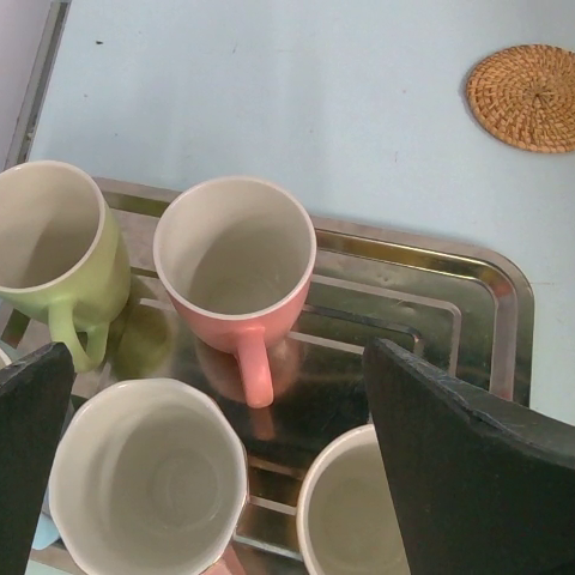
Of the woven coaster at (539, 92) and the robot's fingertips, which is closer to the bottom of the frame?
the robot's fingertips
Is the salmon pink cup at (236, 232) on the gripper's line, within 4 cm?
no
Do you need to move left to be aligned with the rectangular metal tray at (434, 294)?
no
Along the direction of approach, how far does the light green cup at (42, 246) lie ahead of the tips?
roughly 15.4 cm
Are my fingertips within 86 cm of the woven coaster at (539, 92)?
yes
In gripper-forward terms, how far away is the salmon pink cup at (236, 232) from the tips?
roughly 14.1 cm
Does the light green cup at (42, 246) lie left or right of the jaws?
left
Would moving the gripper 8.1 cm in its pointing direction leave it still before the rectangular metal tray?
yes
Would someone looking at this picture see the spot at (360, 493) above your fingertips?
no
